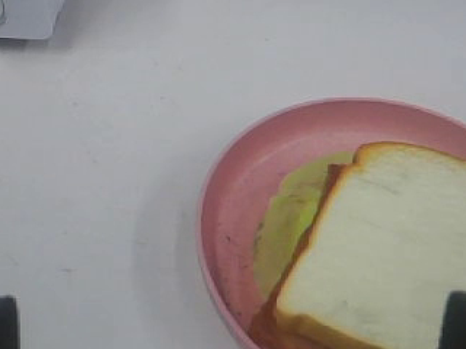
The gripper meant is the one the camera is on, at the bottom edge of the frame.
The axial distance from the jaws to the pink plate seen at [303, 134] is 0.333 m.
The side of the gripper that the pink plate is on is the right.
